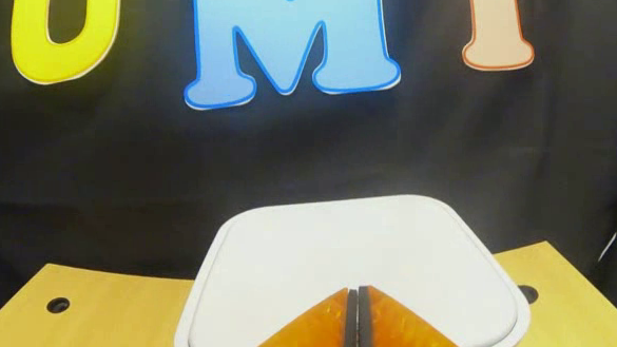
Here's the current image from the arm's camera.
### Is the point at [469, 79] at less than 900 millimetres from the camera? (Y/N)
Y

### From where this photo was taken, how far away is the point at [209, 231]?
565 millimetres

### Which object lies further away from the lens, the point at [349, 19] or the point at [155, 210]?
the point at [155, 210]

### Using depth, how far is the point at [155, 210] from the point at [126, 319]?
239 millimetres

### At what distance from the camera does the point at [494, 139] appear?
531 millimetres

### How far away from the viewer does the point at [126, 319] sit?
483 millimetres

